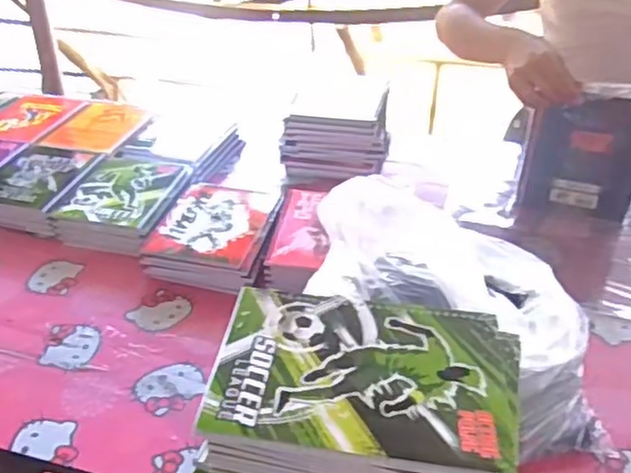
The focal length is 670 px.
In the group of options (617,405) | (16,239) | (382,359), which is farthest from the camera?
(16,239)

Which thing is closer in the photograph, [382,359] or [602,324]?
[382,359]

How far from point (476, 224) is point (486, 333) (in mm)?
597

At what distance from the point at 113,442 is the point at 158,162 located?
563 mm

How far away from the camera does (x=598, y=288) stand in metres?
1.115

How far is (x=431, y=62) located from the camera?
6.056 feet

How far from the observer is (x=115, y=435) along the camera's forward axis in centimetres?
69.9

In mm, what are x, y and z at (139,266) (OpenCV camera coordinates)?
(-249, 43, 920)

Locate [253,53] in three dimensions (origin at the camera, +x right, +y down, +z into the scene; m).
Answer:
(-0.186, -0.541, 1.961)

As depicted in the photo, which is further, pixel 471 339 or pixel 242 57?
pixel 242 57

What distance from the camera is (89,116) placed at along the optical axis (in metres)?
1.264

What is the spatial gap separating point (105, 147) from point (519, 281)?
791 millimetres

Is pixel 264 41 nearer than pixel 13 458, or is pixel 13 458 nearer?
pixel 13 458

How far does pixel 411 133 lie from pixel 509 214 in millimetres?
822

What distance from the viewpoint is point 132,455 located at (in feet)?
2.223

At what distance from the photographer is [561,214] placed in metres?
1.091

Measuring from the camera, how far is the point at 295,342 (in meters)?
0.497

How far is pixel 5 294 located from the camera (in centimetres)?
89.2

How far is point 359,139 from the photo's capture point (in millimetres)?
1133

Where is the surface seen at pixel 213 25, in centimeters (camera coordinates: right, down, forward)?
(-31.1, -64.1, 200.0)

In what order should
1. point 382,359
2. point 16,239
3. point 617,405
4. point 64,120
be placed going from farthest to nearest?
point 64,120
point 16,239
point 617,405
point 382,359

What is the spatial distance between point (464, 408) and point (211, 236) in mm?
557

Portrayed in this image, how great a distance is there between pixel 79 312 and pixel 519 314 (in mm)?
562
